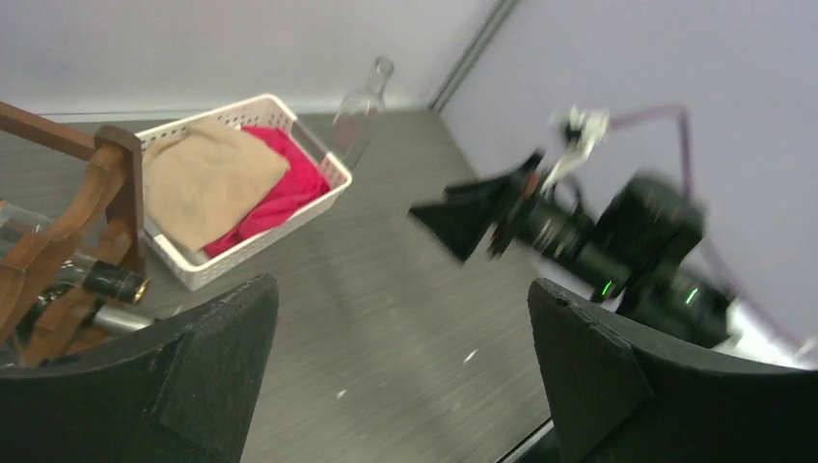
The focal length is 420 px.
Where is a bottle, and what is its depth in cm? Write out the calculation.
Location: (362, 105)
Opposite edges: (342, 101), (377, 118)
Size in the image = √((377 − 342)² + (118 − 101)²) = 39 px
Physical size ≈ 5.8 cm
Distance = focal length × physical size ÷ size in the image = 420 × 5.8 ÷ 39 = 62.5 cm
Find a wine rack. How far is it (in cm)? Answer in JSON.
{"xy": [109, 195], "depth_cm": 33.9}
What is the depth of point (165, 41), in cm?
60.1
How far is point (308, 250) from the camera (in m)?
0.669
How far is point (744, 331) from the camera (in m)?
0.349
